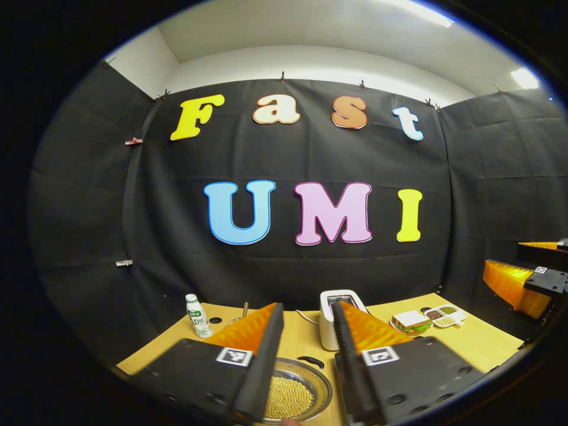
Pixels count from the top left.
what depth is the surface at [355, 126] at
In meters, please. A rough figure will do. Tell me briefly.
The surface at [355, 126] appears at a camera distance of 0.86m.

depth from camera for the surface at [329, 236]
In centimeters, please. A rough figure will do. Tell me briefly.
From where the picture was taken, the surface at [329, 236] is about 83cm away.

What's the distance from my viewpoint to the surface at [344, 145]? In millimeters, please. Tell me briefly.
In camera coordinates, the surface at [344, 145] has a depth of 859mm.

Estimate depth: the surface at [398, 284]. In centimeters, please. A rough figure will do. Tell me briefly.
The distance between the lens and the surface at [398, 284] is 78cm.

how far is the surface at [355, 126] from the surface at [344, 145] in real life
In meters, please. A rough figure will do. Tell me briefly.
The real-world distance between the surface at [344, 145] and the surface at [355, 126] is approximately 0.16m.

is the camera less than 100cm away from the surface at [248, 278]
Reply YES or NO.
YES.

